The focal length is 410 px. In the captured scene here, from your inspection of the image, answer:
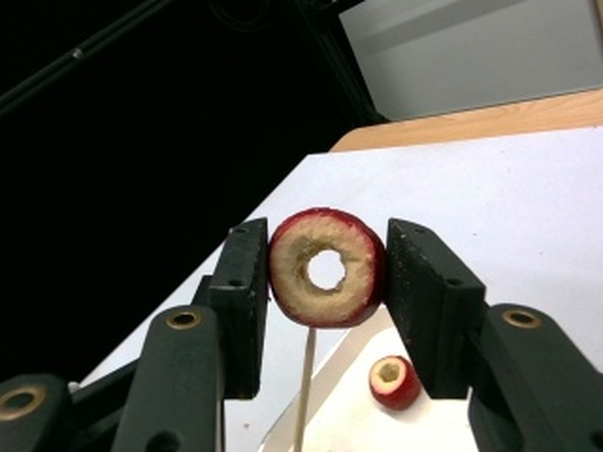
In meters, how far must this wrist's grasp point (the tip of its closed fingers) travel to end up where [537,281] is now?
0.21

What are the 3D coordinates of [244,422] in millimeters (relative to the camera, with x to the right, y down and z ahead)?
(-44, 152, 314)

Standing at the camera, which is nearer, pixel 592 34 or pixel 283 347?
pixel 283 347

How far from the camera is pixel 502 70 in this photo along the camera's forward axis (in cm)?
147.6

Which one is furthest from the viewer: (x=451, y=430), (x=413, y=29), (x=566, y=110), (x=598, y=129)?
(x=413, y=29)

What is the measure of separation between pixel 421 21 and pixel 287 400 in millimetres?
1581

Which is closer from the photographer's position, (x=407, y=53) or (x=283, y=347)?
(x=283, y=347)

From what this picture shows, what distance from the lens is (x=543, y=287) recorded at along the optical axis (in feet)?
0.85

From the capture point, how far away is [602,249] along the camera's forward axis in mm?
258

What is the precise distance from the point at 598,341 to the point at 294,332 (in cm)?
21.9

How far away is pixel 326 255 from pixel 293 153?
3.738ft

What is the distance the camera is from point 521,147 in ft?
1.24

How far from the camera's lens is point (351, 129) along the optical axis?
1635 mm

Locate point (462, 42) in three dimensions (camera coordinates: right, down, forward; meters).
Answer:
(0.585, -0.668, 1.492)

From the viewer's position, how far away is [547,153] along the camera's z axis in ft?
1.16

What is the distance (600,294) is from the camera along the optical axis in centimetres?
23.7

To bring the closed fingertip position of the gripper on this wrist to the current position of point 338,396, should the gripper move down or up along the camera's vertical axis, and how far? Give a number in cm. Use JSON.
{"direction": "down", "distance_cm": 11.1}

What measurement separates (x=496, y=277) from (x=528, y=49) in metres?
1.41

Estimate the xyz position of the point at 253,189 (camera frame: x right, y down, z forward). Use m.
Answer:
(-0.170, -0.130, 1.447)

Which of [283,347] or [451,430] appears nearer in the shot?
[451,430]

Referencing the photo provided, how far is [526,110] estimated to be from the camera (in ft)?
1.50

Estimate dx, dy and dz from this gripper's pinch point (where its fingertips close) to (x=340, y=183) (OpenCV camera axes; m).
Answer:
(0.044, -0.062, 0.425)

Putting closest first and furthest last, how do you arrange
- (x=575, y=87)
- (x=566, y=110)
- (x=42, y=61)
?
(x=566, y=110), (x=42, y=61), (x=575, y=87)

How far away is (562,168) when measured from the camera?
0.33m

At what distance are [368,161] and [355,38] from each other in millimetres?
1398

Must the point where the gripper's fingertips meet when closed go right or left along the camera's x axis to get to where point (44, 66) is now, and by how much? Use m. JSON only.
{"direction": "left", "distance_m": 0.684}

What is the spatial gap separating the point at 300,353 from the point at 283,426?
0.236ft
